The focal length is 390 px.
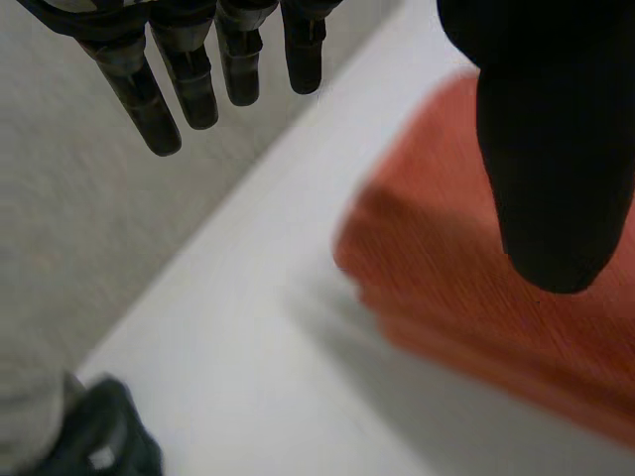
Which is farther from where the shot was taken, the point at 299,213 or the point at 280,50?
the point at 280,50

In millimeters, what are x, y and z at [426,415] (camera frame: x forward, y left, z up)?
(200, -56, -90)

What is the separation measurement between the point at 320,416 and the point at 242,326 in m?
0.146

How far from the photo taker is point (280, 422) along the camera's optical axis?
0.246m

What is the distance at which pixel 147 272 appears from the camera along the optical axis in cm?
63.8

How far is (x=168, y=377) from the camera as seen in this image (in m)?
0.385

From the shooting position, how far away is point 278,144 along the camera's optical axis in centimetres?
68.7

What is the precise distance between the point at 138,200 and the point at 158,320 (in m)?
0.206

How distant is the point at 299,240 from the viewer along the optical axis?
1.279 feet

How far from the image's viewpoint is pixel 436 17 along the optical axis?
1.812ft

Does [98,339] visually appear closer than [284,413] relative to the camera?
No

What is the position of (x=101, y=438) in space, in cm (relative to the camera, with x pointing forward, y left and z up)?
(33.3, 18.7, -17.1)

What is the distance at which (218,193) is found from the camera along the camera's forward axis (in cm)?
66.5

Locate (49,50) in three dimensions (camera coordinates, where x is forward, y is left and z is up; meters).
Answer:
(0.519, 0.362, 0.257)

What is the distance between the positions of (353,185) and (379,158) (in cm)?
3.8

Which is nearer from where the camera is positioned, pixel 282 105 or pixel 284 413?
pixel 284 413

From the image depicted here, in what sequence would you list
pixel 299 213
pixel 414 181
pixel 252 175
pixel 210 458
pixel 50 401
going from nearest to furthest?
1. pixel 414 181
2. pixel 210 458
3. pixel 50 401
4. pixel 299 213
5. pixel 252 175

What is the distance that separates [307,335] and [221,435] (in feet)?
0.303

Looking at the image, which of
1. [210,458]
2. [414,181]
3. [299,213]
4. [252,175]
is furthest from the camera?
[252,175]

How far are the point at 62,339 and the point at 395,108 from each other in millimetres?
596

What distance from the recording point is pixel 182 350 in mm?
405

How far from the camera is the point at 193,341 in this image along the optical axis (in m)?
0.400

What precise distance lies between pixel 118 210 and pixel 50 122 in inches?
5.83
